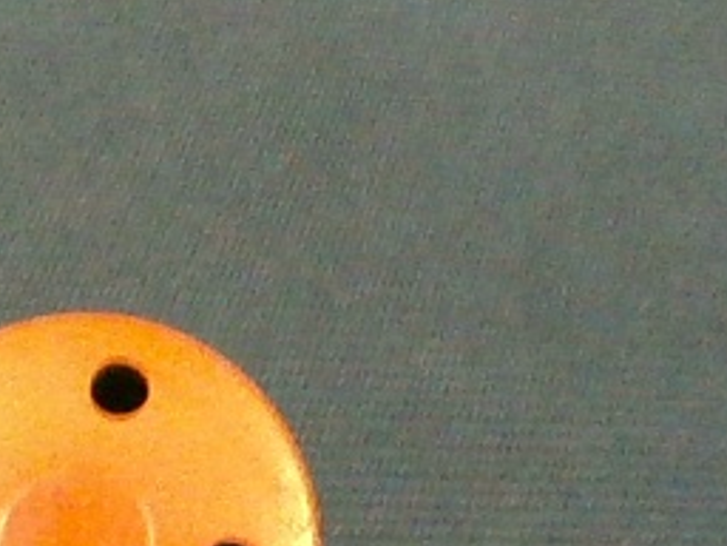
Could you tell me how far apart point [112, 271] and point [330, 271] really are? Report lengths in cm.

4.1 cm

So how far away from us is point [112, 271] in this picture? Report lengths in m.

0.209 m

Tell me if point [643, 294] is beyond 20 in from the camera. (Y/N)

N

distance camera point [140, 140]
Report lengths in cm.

22.3 cm

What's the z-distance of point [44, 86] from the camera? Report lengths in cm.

22.5 cm

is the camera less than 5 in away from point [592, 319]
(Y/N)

N

